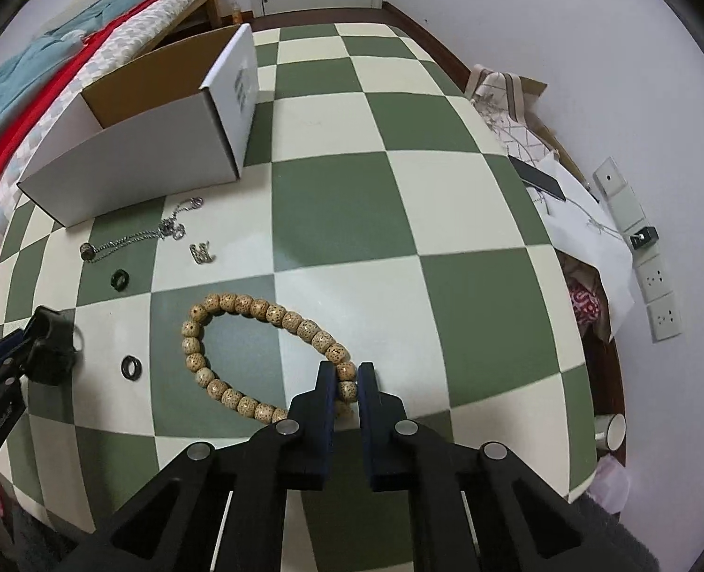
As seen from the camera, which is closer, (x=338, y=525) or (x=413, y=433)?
(x=413, y=433)

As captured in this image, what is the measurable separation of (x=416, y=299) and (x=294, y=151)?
0.124 m

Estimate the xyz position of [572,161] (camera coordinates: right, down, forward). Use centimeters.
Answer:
(59.3, -33.9, 55.4)

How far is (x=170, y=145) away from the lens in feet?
0.408

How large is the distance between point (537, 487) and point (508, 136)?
0.739m

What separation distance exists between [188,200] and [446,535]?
203mm

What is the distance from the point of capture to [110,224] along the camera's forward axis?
15.4 centimetres

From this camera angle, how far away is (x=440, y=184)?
172mm

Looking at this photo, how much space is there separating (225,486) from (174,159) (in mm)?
166

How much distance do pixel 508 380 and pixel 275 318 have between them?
0.403 ft

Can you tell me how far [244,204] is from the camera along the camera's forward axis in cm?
16.0

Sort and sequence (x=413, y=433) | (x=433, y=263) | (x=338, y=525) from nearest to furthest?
1. (x=413, y=433)
2. (x=338, y=525)
3. (x=433, y=263)

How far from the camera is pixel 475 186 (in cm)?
17.4

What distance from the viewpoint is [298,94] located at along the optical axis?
20.4cm

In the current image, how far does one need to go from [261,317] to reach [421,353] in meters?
0.079

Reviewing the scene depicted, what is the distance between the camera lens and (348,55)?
237 millimetres

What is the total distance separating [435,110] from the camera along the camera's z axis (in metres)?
0.203

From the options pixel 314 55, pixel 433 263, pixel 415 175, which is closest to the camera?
pixel 433 263

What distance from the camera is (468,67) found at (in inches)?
35.24

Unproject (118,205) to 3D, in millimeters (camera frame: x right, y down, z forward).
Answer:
(-170, -62, 154)

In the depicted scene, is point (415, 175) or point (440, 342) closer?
point (440, 342)

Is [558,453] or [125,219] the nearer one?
[558,453]

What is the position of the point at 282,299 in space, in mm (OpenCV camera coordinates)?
(-34, 7, 140)
